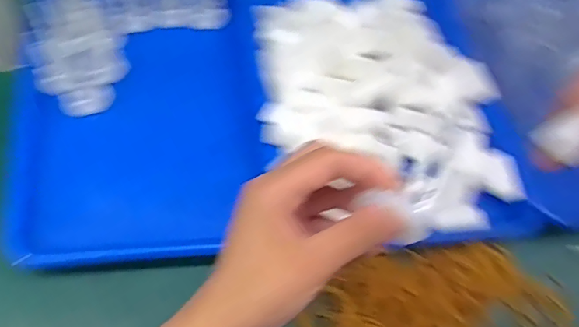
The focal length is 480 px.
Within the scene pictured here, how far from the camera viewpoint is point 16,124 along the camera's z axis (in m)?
0.445

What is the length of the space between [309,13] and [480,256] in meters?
0.311

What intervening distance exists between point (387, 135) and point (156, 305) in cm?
28.4

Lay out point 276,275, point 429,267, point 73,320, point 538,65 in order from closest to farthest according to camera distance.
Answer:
1. point 276,275
2. point 73,320
3. point 429,267
4. point 538,65

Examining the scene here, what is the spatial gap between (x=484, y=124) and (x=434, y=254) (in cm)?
16.2

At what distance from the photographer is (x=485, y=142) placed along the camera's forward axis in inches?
21.24

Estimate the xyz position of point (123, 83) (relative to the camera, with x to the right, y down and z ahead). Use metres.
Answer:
(-0.181, -0.086, 0.499)

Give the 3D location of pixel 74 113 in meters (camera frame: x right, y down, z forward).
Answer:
(-0.224, -0.052, 0.473)

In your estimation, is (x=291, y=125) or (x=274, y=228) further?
(x=291, y=125)

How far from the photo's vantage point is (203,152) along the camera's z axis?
50.0 centimetres

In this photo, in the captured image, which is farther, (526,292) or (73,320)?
(526,292)

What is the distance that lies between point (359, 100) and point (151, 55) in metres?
0.228

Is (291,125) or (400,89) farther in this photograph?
(400,89)

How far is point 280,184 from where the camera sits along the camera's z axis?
25.9 cm

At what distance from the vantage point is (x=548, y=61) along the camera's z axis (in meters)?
0.613

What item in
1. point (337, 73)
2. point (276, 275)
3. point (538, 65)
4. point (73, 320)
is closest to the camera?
point (276, 275)

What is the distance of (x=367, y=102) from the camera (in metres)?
0.522

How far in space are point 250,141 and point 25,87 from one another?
0.783 feet

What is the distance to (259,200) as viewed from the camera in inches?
10.11

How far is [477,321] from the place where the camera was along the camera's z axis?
0.466m

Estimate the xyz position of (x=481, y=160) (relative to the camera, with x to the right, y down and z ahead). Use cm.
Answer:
(18.9, -0.2, 53.0)

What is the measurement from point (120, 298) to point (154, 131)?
177 mm

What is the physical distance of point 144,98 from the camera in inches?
19.77
